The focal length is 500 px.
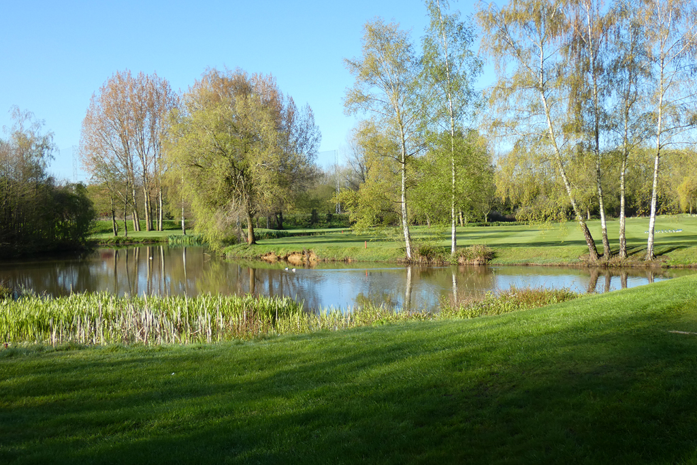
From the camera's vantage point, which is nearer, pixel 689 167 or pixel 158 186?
pixel 689 167

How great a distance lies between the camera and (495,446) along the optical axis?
4477 mm

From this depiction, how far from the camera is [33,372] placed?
25.1ft

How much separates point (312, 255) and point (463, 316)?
74.2 feet

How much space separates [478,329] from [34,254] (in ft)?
143

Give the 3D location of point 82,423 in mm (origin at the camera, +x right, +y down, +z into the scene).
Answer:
(-2894, 2070, 5480)

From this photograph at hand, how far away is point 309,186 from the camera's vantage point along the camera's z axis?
53469mm

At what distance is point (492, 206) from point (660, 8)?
166ft

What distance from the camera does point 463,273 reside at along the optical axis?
26.1 meters

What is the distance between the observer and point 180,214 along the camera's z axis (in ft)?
210

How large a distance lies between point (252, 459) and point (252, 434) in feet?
1.69

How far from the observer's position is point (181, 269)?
3183 centimetres

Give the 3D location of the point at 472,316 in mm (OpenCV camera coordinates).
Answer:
(3295, 2239, 13383)

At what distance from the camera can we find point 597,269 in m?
25.0

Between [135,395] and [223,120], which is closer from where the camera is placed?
[135,395]

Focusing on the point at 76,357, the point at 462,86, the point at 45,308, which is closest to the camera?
the point at 76,357

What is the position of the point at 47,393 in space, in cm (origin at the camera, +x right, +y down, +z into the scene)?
(-394, 210, 660)

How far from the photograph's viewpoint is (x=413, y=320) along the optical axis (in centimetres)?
1355

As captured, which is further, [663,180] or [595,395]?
[663,180]

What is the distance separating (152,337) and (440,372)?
806 cm

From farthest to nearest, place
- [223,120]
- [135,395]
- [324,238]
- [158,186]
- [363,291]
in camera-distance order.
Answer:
[158,186]
[324,238]
[223,120]
[363,291]
[135,395]

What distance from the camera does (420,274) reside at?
2652 cm

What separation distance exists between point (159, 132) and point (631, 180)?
4772 cm
